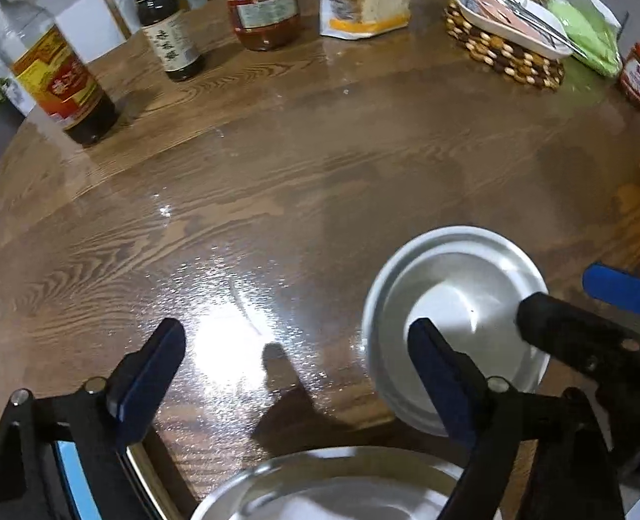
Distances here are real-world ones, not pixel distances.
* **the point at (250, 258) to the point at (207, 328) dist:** 0.052 m
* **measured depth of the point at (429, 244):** 0.120 m
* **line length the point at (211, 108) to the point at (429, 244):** 0.227 m
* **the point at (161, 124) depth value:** 0.239 m
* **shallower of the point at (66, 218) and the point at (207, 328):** the point at (207, 328)
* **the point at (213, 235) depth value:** 0.195 m
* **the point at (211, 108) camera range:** 0.239 m
